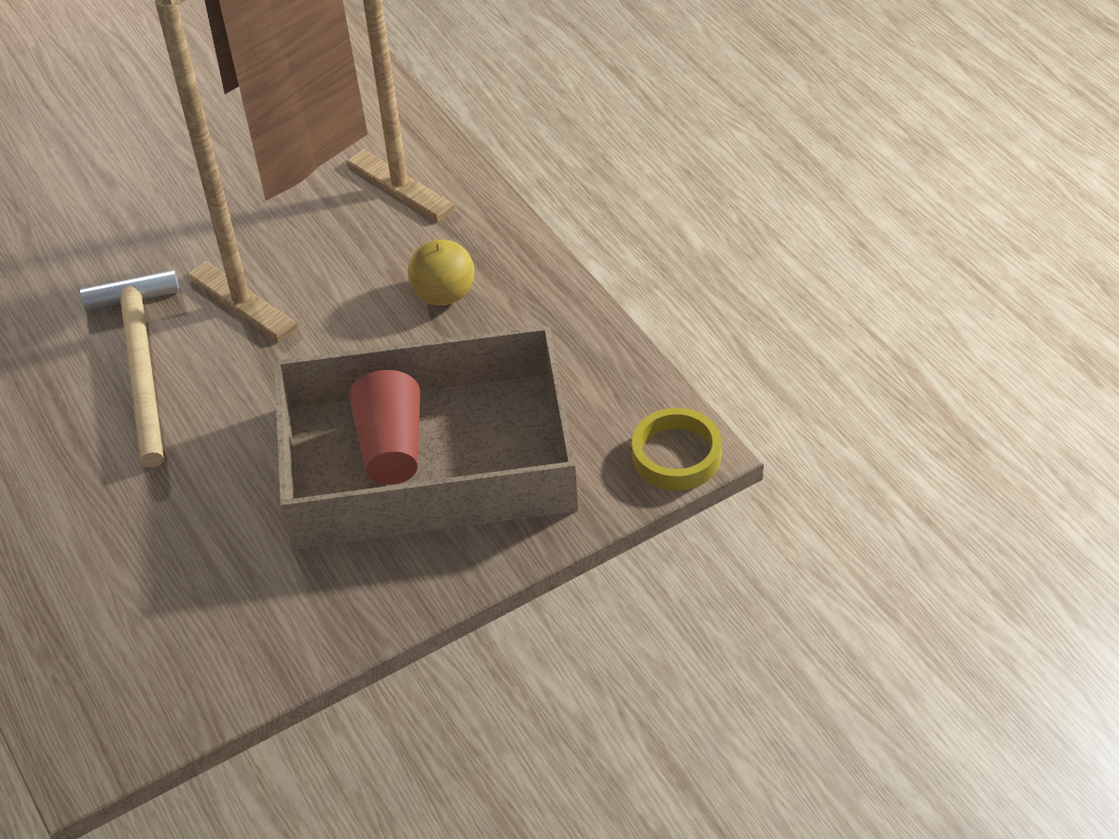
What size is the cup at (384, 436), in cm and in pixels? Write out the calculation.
Real size ≈ 12.3 cm
Opposite edges: (384, 370), (384, 484)
Size in the image = 484 - 370 = 114 px
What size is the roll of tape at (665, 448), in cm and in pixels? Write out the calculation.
Real size ≈ 9.3 cm
Opposite edges: (632, 448), (721, 448)
Size in the image = 721 - 632 = 89 px
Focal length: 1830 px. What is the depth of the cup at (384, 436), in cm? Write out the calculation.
Distance = focal length × real size / size in the image = 1830 × 12.3 / 114 = 197.4 cm
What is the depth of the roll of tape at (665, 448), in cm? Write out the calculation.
Distance = focal length × real size / size in the image = 1830 × 9.3 / 89 = 191.2 cm
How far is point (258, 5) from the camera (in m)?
1.895
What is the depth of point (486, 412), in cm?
201.0
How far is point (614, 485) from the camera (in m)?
1.938
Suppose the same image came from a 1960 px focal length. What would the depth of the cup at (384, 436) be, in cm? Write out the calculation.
Distance = focal length × real size / size in the image = 1960 × 12.3 / 114 = 211.5 cm
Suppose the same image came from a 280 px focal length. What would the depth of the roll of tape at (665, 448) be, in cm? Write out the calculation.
Distance = focal length × real size / size in the image = 280 × 9.3 / 89 = 29.3 cm
